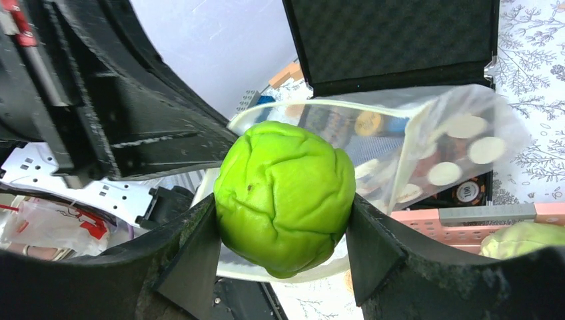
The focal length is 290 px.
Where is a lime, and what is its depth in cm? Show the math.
Position in the image: (286, 193)
Edge pixels: (248, 260), (318, 136)
Size in the image = sqrt((318 - 248)^2 + (260 - 136)^2) = 142 px
Real size: about 5.8 cm
Distance from the camera = focal length * real size / size in the image = 290 * 5.8 / 142 = 11.8 cm
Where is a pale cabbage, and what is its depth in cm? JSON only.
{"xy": [523, 240], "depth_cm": 24.5}
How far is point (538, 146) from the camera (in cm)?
35.5
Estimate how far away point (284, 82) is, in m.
0.676
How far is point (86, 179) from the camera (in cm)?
16.0
